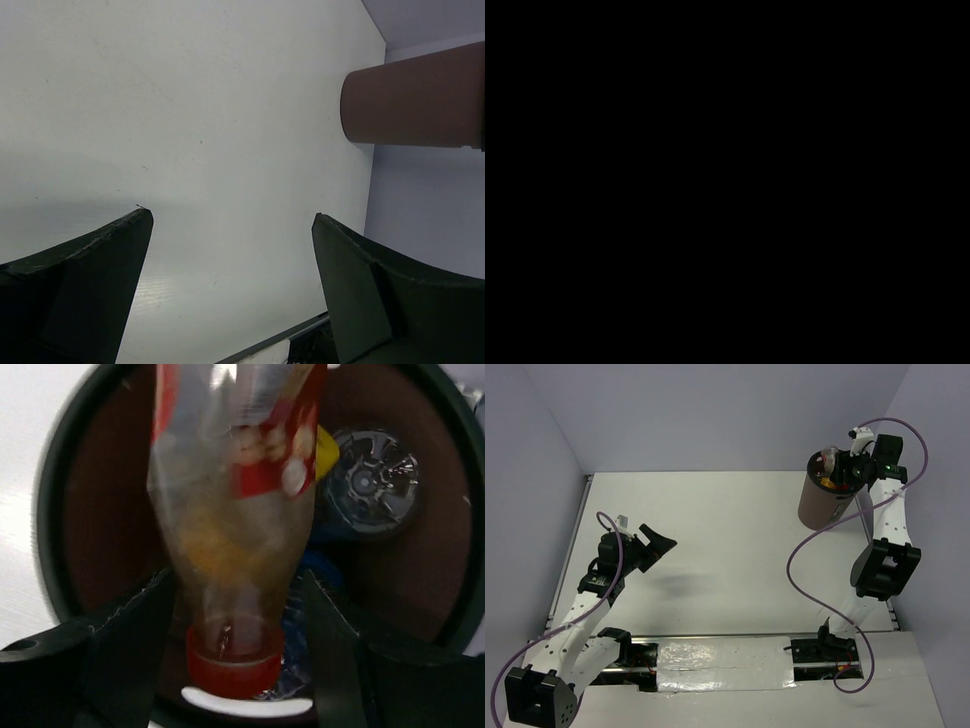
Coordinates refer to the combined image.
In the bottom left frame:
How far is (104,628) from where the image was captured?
0.290 feet

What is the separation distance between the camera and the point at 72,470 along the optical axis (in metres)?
0.167

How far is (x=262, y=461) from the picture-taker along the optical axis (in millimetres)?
121

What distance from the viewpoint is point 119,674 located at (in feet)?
0.306

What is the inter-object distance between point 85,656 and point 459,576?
0.486ft

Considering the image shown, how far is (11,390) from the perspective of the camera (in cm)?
41.4

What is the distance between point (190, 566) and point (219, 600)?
0.017 metres

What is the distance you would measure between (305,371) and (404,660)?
87 mm

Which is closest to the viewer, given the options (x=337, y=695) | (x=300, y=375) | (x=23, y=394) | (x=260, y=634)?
(x=337, y=695)

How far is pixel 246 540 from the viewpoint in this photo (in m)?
0.133

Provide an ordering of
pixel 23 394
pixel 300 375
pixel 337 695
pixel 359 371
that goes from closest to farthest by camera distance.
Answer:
1. pixel 337 695
2. pixel 300 375
3. pixel 359 371
4. pixel 23 394

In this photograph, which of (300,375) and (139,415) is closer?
(300,375)

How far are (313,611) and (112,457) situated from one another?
12.2 cm

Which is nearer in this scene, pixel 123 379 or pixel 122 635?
pixel 122 635

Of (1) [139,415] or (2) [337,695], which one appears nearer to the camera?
(2) [337,695]

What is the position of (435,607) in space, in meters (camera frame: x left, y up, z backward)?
(-0.084, -0.027, -0.164)

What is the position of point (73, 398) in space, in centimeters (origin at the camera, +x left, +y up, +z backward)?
(7.3, 6.4, -16.1)

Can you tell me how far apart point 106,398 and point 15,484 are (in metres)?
0.306

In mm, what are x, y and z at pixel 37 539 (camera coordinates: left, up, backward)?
(87, 3, -160)

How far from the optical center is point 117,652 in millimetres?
91

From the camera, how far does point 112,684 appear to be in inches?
3.48

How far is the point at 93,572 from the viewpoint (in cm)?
17.4

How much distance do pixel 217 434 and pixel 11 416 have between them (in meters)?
0.401
